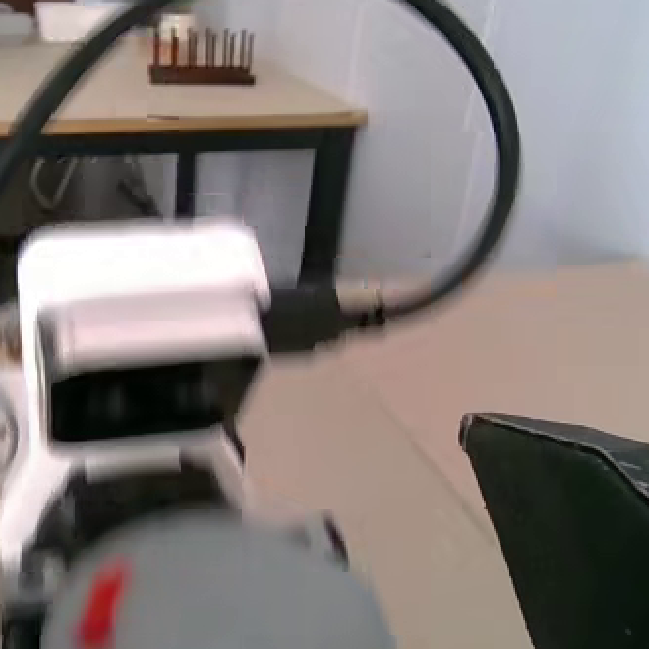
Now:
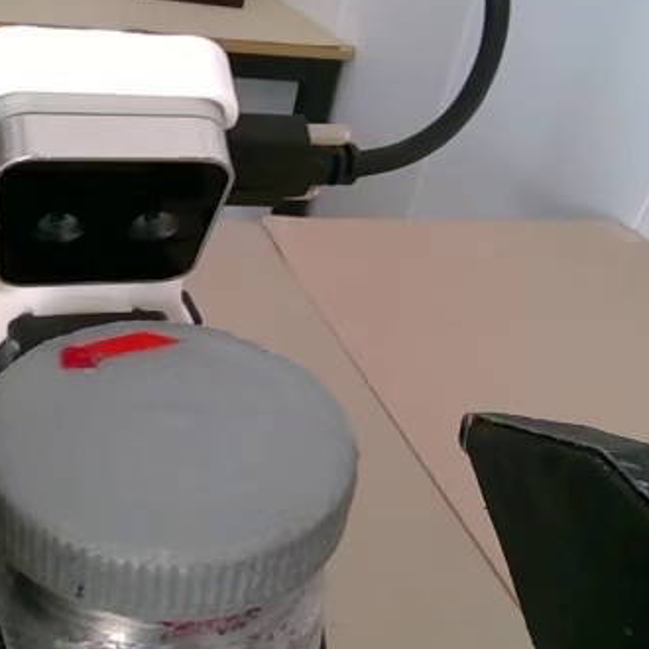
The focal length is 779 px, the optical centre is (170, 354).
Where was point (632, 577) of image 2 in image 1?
on the gripper
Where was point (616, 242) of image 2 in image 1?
out of view
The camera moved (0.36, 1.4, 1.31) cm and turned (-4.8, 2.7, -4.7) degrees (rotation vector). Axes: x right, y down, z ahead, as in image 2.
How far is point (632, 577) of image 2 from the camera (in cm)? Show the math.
Match in image 1: it moves with the camera, so can't triangulate
Depth ≈ 7.0 cm
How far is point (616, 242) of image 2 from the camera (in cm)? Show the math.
Match in image 1: out of view, so can't triangulate
Depth ≈ 79.1 cm
